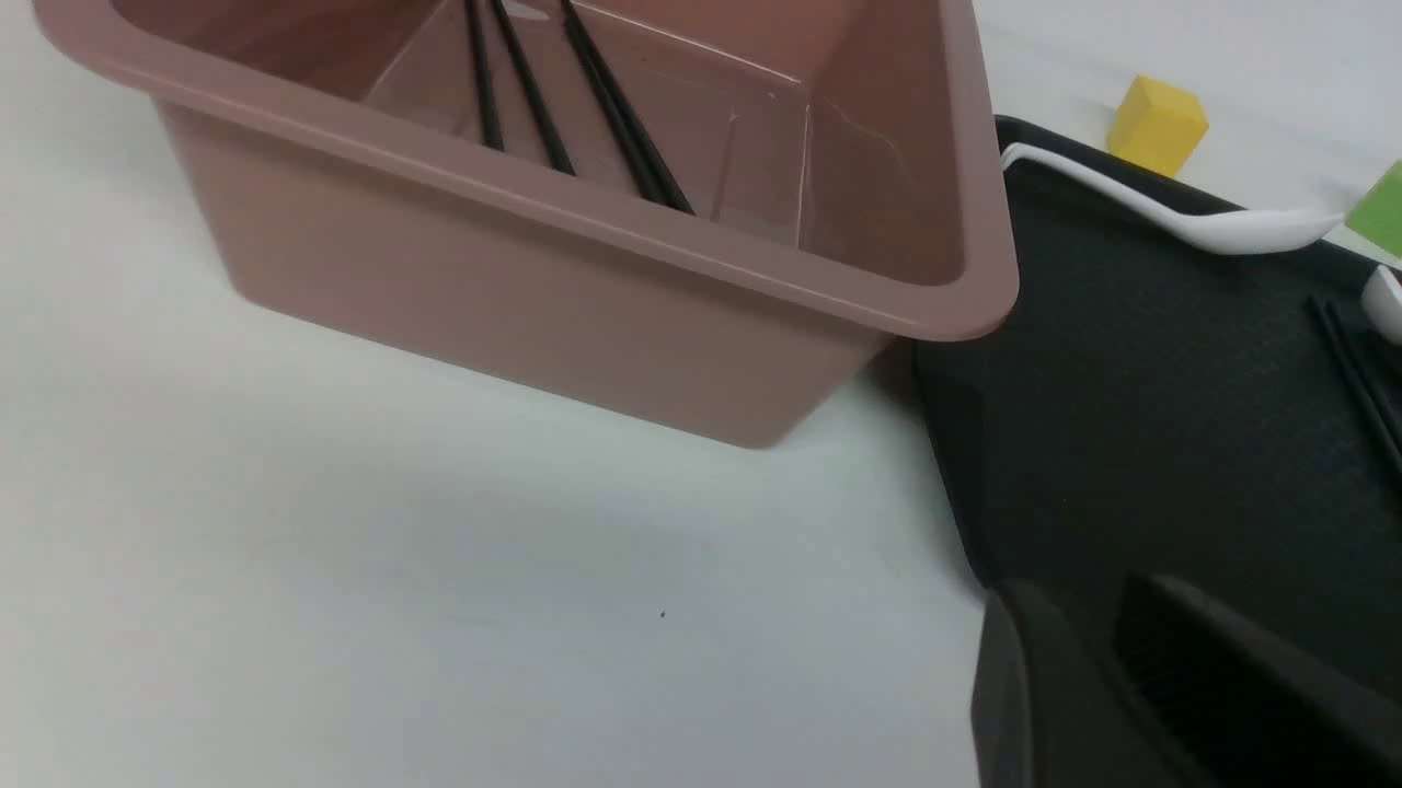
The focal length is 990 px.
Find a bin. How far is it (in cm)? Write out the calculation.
Position in the image: (547, 296)
Endpoints: (206, 223), (1010, 223)
Size in pixels = 1010 - 206 = 804 px
Real size ≈ 20.6 cm
Distance from the camera = focal length * real size / size in pixels = 990 * 20.6 / 804 = 25.4 cm
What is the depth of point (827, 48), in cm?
46.2
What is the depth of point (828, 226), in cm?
37.0
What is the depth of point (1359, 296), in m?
0.494
